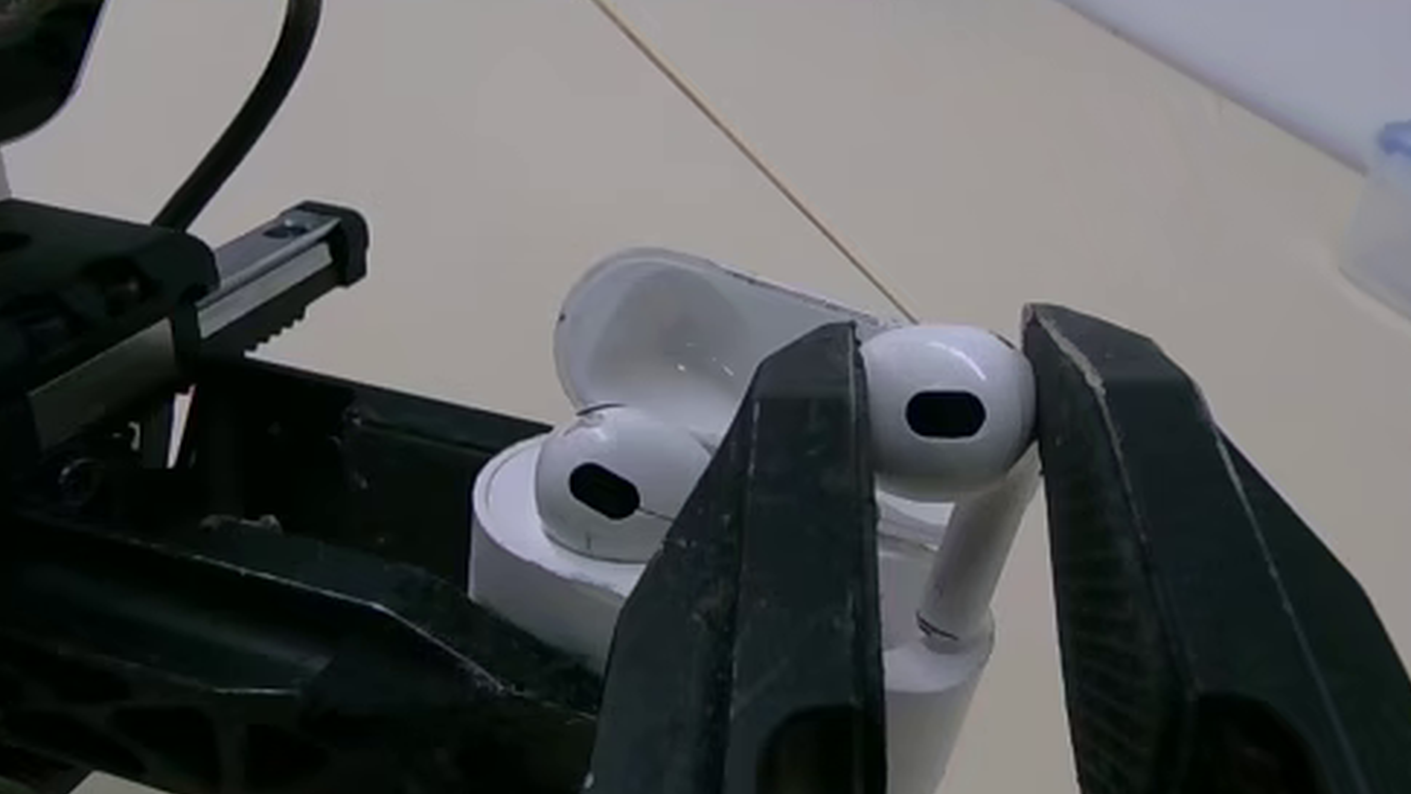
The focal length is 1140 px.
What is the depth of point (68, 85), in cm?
12.8
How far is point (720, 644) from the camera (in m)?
0.063
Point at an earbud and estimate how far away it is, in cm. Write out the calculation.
Location: (621, 469)
Edge pixels: (576, 550), (644, 415)
Apparent size = √((644 - 576)² + (550 - 415)²) = 151 px
True size ≈ 1.4 cm
Depth = focal length × true size / apparent size = 1140 × 1.4 / 151 = 10.6 cm
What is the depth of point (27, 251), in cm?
13.0
